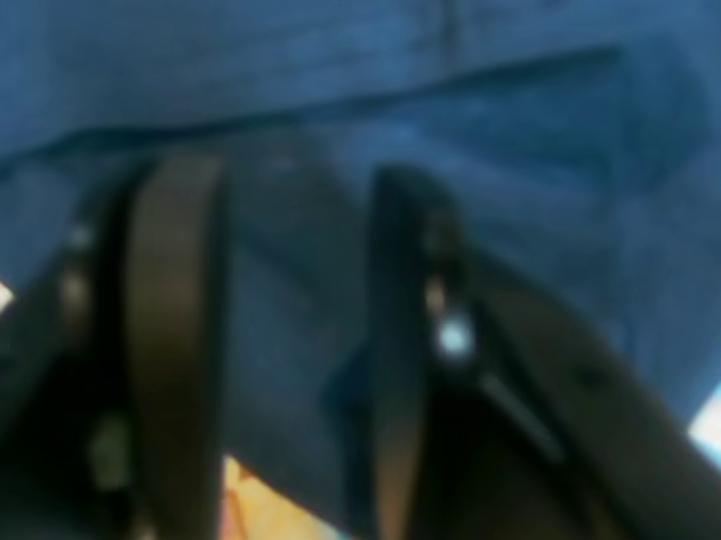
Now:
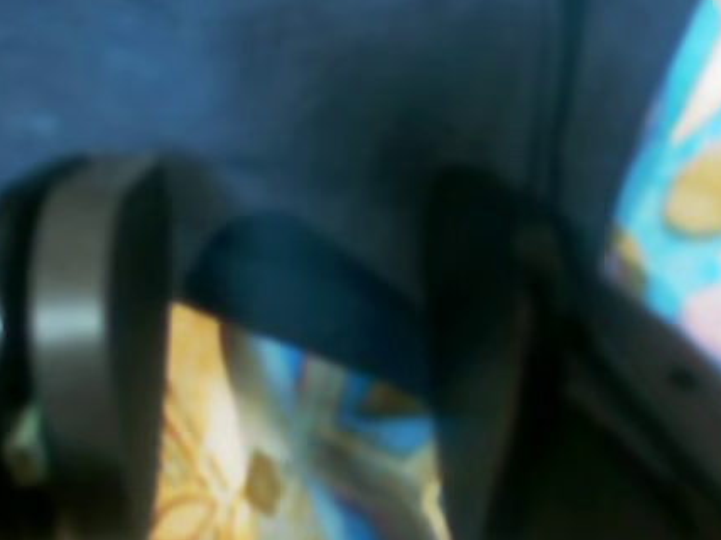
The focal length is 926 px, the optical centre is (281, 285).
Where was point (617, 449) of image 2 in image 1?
on the gripper
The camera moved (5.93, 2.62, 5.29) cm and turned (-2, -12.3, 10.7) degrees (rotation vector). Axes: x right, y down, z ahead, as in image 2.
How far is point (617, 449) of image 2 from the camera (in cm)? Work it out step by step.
Match in image 1: it moves with the camera, so can't triangulate
Estimated depth ≈ 7.4 cm
